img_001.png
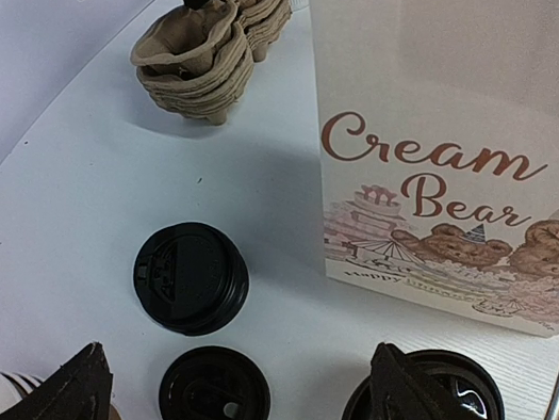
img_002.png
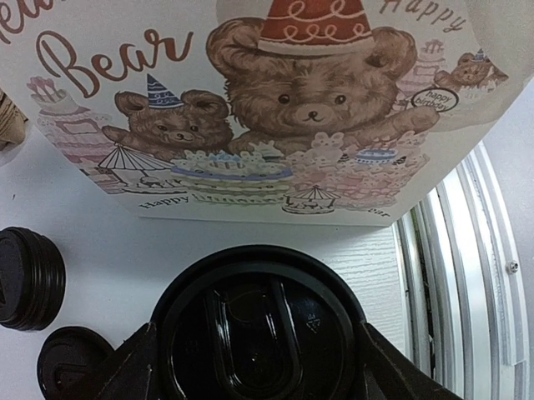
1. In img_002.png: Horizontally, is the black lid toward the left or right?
left
